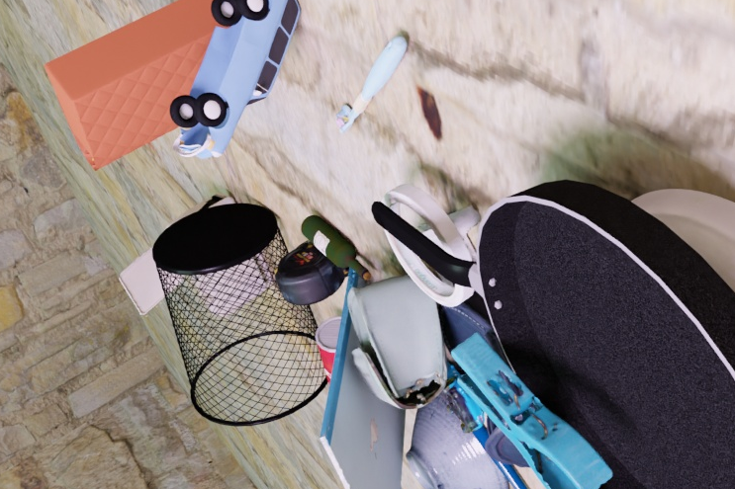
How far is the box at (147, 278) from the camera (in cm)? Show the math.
Edge pixels: (230, 197), (129, 298)
Real size ≈ 18.2 cm
Size in pixels = √((230 − 129)² + (298 − 197)²) = 143 px
Focal length ≈ 910 px
Depth = focal length × real size / size in pixels = 910 × 18.2 / 143 = 115.8 cm
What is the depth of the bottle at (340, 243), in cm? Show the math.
Edge pixels: (302, 221), (371, 279)
Real size ≈ 8.6 cm
Size in pixels = √((371 − 302)² + (279 − 221)²) = 90 px
Depth = focal length × real size / size in pixels = 910 × 8.6 / 90 = 87.0 cm
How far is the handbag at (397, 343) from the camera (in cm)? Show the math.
Edge pixels: (397, 276), (397, 407)
Real size ≈ 10.7 cm
Size in pixels = 407 − 276 = 131 px
Depth = focal length × real size / size in pixels = 910 × 10.7 / 131 = 74.3 cm
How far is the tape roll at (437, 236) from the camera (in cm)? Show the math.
Edge pixels: (387, 192), (467, 300)
Real size ≈ 9.4 cm
Size in pixels = √((467 − 387)² + (300 − 192)²) = 134 px
Depth = focal length × real size / size in pixels = 910 × 9.4 / 134 = 63.8 cm
